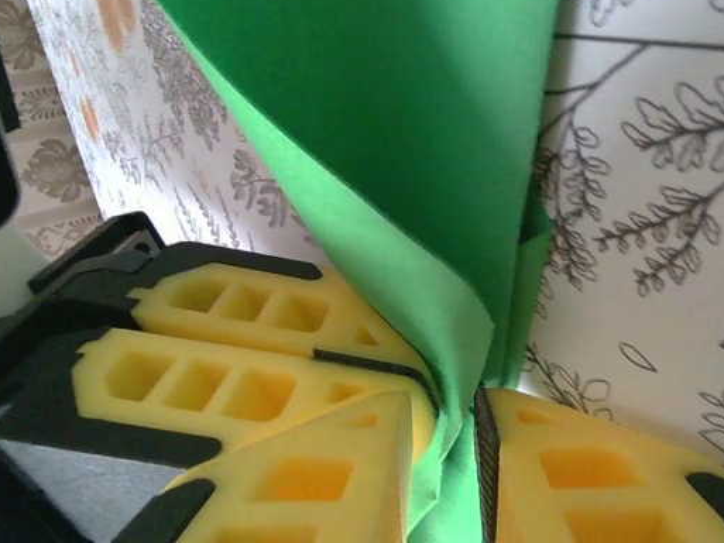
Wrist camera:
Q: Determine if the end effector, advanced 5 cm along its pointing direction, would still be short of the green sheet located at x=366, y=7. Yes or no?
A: No.
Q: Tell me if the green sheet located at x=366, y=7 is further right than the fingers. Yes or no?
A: No.
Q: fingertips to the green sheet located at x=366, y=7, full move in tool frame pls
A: 1.3 cm to the left; 6.3 cm up; 2.3 cm forward.
